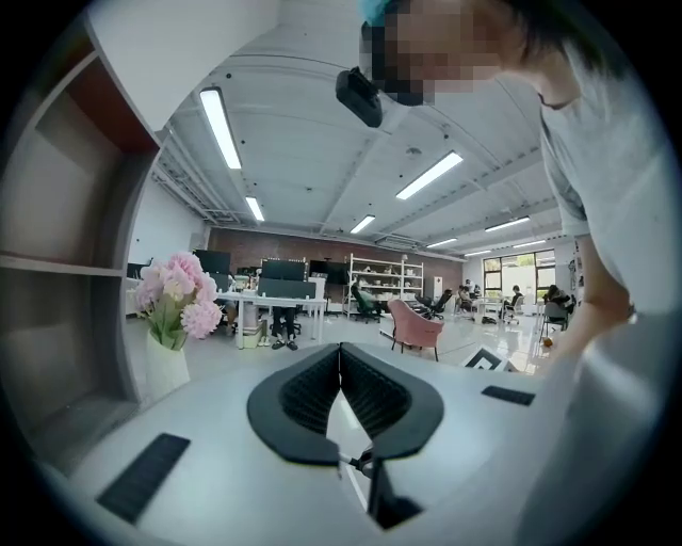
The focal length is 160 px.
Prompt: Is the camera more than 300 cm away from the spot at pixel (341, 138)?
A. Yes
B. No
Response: B. No

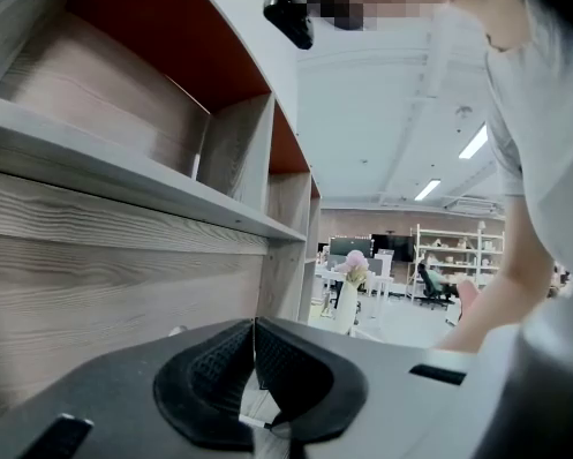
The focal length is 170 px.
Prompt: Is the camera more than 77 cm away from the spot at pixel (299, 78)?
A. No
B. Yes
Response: B. Yes

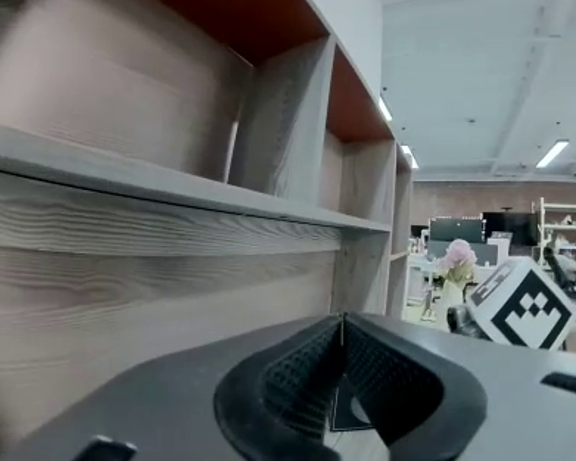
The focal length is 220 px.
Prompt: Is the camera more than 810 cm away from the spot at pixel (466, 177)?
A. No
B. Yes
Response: A. No

